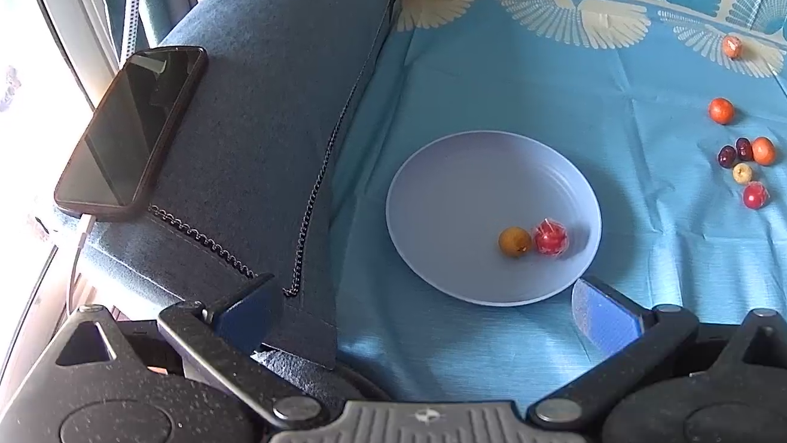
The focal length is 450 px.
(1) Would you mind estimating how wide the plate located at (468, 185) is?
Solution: My estimate is 19.4 cm.
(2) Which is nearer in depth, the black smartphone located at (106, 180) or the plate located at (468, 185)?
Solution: The closer one is the black smartphone.
